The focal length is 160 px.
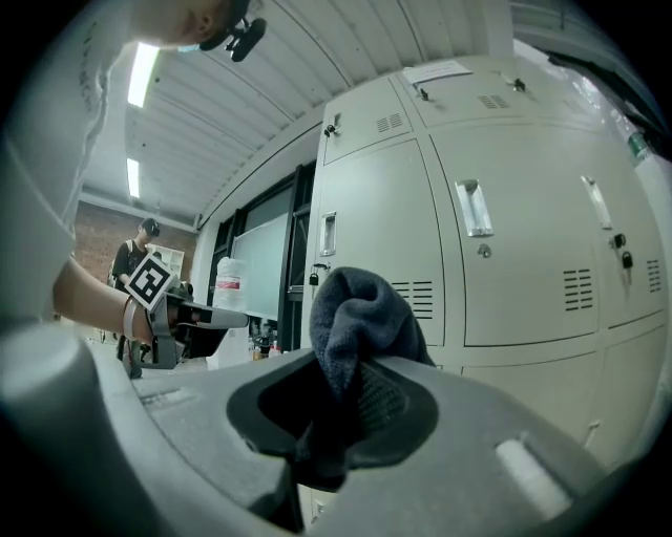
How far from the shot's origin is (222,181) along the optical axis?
221.2cm

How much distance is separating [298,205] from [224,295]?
1161mm

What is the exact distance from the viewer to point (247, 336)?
119.9 centimetres

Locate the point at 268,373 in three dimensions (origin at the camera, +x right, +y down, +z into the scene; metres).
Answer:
(-0.031, 0.048, 0.062)

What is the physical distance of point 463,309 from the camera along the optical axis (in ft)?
0.649

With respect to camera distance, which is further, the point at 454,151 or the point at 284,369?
the point at 454,151

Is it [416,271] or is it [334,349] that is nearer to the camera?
[334,349]

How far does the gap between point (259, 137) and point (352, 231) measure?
2.223 m

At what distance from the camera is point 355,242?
322mm

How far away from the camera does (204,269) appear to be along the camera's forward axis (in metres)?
2.783

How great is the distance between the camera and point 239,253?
234.0 cm

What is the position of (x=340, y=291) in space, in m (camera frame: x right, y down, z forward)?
(0.002, 0.014, 0.099)

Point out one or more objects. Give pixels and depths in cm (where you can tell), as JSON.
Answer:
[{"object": "locker doors", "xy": [513, 242]}, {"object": "cloth", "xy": [357, 314], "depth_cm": 9.0}]

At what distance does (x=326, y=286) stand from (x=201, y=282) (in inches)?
152.51

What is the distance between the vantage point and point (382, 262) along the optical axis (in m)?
0.283

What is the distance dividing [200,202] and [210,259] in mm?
1279

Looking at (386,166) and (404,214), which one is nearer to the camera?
(404,214)

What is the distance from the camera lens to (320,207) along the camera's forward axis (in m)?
0.396
